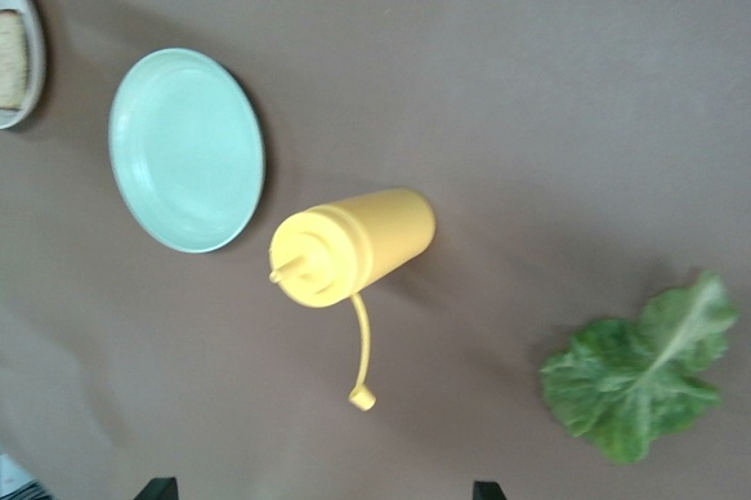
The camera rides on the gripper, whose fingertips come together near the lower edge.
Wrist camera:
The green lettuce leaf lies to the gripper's right.
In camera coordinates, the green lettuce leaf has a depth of 40.0 centimeters.
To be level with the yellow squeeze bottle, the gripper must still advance 15.2 centimeters.
